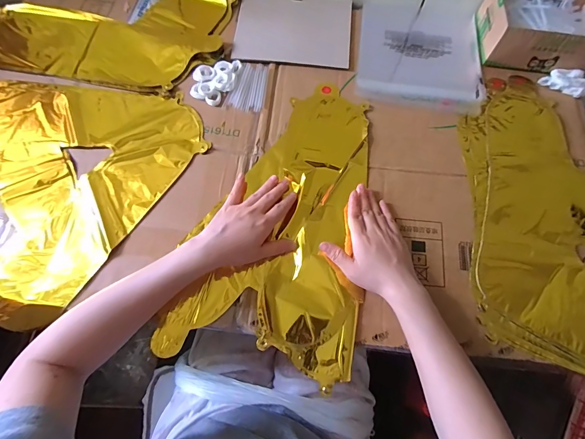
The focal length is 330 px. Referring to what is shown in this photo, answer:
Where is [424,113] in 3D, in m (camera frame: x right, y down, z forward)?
(0.210, -0.168, 0.522)

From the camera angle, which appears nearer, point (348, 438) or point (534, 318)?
point (534, 318)

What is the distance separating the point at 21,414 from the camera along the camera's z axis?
27.5cm

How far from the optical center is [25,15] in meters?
0.593

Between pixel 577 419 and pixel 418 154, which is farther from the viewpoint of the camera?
pixel 577 419

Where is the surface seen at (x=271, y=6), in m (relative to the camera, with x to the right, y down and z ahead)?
(-0.040, -0.395, 0.609)

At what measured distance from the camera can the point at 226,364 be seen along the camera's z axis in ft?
1.870

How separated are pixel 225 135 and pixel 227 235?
0.187 m

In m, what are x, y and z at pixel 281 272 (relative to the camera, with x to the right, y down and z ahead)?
(-0.015, 0.070, 0.435)

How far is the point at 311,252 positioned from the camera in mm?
442

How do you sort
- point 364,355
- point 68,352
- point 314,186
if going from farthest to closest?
1. point 364,355
2. point 314,186
3. point 68,352

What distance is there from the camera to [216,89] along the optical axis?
0.526m

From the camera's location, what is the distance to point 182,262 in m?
0.380

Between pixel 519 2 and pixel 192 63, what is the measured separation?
558 mm

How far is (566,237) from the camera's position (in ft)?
1.476

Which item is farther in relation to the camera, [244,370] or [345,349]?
[244,370]

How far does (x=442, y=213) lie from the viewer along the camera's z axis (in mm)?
467

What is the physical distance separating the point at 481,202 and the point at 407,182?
0.349 ft

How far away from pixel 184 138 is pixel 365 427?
1.865 feet

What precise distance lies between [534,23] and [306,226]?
504mm

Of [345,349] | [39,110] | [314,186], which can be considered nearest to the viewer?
[345,349]

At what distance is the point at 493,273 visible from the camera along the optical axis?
43.7cm

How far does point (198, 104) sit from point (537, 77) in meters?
0.567
